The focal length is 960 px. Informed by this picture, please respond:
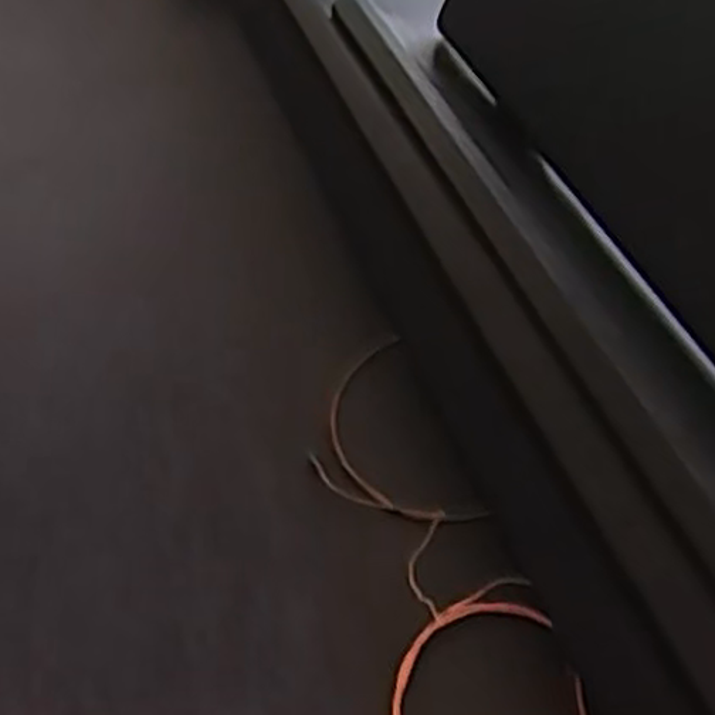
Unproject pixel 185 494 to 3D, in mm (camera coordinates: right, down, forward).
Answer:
(-61, 48, 333)

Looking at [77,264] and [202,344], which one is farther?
[77,264]

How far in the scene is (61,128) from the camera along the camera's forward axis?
19.85 inches

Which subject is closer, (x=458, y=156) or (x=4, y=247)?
(x=458, y=156)

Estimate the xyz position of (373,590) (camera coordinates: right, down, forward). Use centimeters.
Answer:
(0.4, 7.1, 30.0)

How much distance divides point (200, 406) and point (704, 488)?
7.47 inches

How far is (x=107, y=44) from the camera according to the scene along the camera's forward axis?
0.534 m

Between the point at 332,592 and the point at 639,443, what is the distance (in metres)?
0.104

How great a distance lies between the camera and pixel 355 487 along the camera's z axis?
327 mm

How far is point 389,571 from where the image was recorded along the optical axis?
0.304 metres

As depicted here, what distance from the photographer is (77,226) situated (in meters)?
0.473

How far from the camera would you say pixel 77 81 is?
0.521m

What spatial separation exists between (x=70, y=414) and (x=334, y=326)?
110 mm

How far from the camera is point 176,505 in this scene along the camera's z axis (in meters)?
0.330

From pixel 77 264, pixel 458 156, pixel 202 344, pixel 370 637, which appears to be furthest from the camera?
pixel 77 264

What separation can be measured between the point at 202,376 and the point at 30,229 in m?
0.152

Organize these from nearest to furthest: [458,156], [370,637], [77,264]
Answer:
[370,637], [458,156], [77,264]

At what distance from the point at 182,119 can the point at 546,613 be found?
32.4 centimetres

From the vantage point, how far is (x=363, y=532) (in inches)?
12.45

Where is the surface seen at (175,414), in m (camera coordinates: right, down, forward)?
(-0.071, 0.022, 0.366)

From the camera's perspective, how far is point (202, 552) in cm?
31.6

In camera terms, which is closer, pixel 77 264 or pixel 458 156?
pixel 458 156

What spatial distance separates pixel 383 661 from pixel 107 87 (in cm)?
36.5
